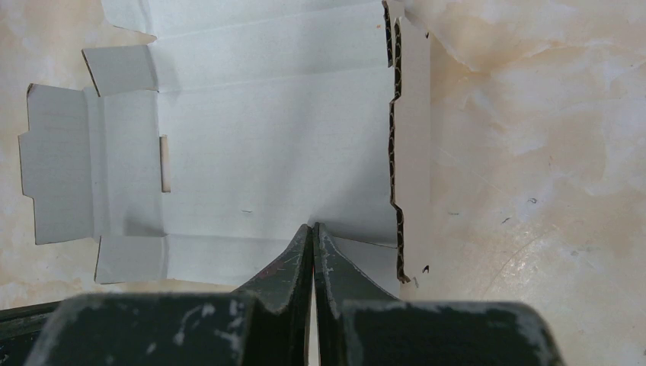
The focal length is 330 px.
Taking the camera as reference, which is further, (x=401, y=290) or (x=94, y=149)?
(x=94, y=149)

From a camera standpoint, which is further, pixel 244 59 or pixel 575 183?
pixel 244 59

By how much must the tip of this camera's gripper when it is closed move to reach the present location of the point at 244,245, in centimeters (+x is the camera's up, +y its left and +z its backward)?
(-0.8, 3.3, -0.6)

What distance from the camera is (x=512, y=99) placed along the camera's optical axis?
121 millimetres

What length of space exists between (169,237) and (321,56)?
116 millimetres

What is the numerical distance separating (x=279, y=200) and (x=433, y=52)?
0.287ft

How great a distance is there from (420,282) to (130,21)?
0.183m

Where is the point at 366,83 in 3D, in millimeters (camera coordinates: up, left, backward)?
(41, -17, -132)

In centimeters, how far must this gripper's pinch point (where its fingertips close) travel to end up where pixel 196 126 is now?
7.6

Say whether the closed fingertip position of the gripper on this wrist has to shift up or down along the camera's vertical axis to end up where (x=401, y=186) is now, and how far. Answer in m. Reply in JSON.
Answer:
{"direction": "up", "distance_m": 0.020}

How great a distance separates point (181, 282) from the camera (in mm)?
169

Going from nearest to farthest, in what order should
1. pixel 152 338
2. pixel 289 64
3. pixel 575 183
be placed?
pixel 152 338, pixel 575 183, pixel 289 64

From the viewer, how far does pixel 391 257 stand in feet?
0.431

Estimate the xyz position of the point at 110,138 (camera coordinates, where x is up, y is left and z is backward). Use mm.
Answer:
(23, 106, -162)

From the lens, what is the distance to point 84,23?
0.573 feet

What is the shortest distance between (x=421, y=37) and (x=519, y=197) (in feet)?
0.230

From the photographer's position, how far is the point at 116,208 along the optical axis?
0.539 feet

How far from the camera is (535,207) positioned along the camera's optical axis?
0.122m

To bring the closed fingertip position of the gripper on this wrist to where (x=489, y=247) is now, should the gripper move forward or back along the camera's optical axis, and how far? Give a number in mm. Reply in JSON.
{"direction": "back", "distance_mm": 21}

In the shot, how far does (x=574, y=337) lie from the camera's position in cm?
12.2

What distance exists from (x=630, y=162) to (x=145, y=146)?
203mm

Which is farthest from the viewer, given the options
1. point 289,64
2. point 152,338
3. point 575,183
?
point 289,64

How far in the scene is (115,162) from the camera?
0.537ft

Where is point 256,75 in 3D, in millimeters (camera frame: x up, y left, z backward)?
(49, 30, -147)

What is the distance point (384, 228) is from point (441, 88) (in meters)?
0.059

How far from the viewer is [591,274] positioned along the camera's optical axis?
11.9 centimetres
